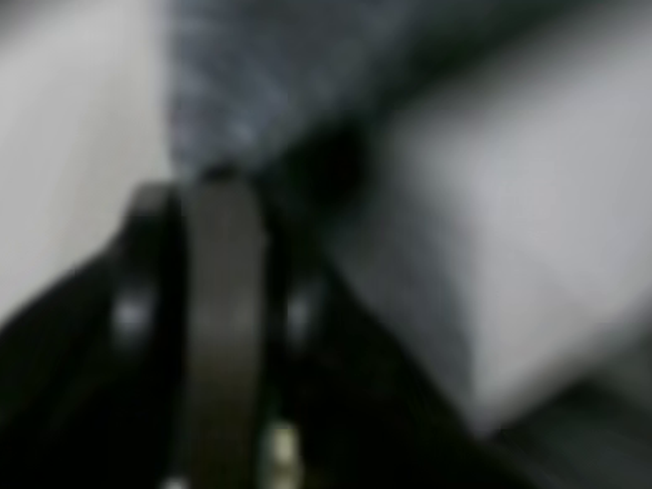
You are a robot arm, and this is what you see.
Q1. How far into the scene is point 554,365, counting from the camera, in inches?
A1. That's 7.4 in.

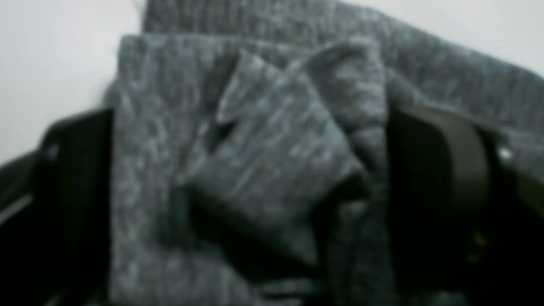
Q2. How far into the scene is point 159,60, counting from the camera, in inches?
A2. That's 4.0 in.

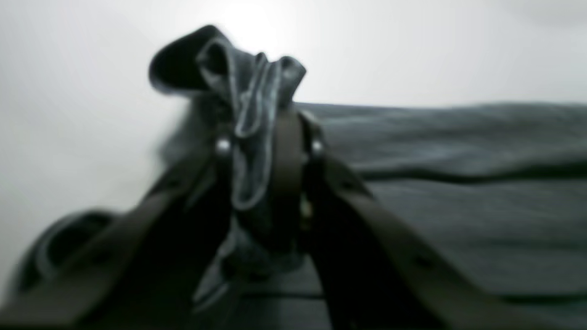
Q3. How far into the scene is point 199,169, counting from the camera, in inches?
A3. That's 3.7 in.

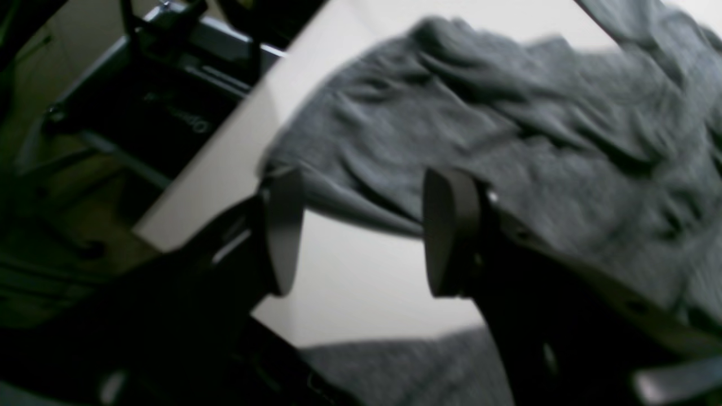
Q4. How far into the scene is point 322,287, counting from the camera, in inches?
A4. That's 9.7 in.

